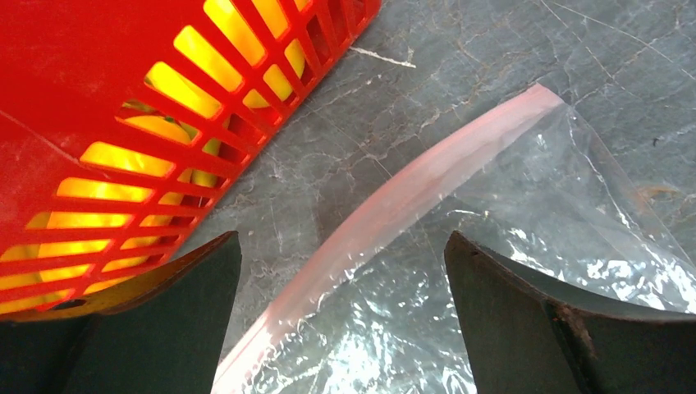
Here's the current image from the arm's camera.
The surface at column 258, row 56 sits 15.3 centimeters from the camera.
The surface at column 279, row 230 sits 21.2 centimeters from the camera.
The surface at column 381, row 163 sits 20.2 centimeters from the camera.
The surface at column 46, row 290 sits 14.6 centimeters from the camera.
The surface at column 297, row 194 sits 21.1 centimeters from the camera.
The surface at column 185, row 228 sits 19.9 centimeters from the camera.
